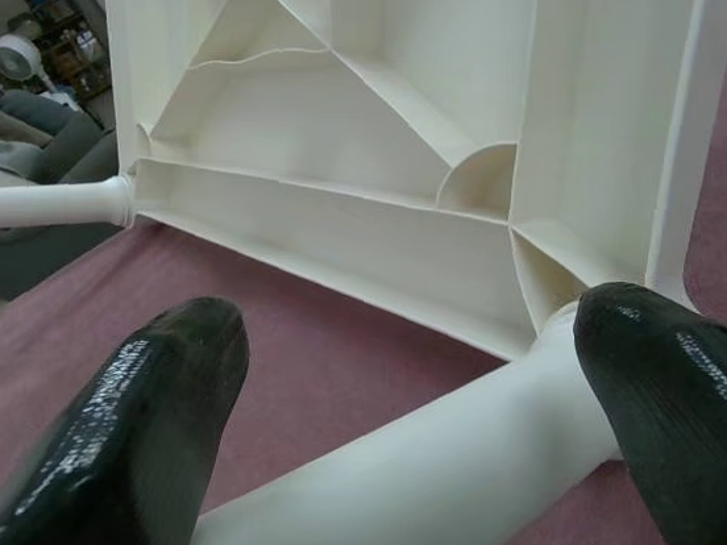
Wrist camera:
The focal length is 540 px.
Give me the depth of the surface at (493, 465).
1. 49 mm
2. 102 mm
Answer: 2
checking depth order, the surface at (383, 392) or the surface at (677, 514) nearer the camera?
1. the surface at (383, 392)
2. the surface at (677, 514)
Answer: 2
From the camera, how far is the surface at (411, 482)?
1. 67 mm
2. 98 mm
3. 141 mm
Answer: 2
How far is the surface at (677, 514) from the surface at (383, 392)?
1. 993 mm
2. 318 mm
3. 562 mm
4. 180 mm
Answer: 4
